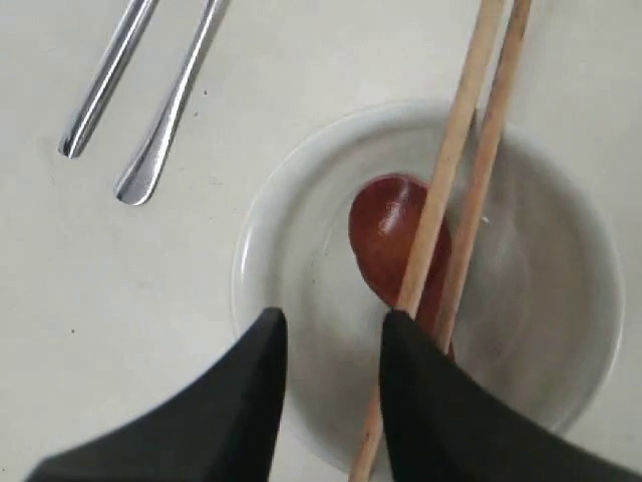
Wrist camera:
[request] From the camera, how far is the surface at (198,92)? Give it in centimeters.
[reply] 23.9 centimeters
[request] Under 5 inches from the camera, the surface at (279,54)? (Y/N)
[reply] N
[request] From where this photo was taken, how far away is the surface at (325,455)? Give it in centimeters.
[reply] 17.9 centimeters
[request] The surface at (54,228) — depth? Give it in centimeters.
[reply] 25.9 centimeters
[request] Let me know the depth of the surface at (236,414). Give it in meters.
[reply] 0.071 meters
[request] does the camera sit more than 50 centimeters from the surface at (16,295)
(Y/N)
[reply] N
